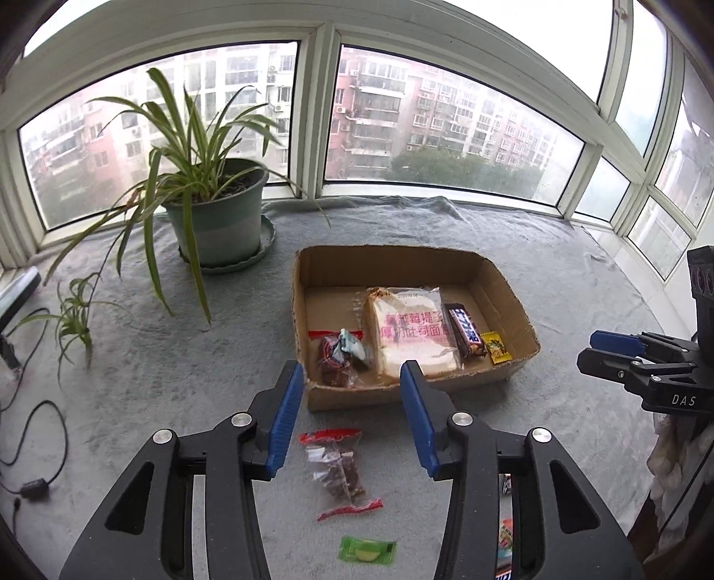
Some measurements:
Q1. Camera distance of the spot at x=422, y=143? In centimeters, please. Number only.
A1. 51.0

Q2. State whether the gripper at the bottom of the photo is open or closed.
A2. It is open.

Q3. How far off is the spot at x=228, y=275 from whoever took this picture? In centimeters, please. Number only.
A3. 34.4

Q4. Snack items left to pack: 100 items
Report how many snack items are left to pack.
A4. 100 items

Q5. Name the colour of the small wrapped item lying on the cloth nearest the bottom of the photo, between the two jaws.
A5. The small wrapped item is green.

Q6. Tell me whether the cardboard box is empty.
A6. No, it isn't.

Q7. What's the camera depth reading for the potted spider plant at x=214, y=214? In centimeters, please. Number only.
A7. 27.2

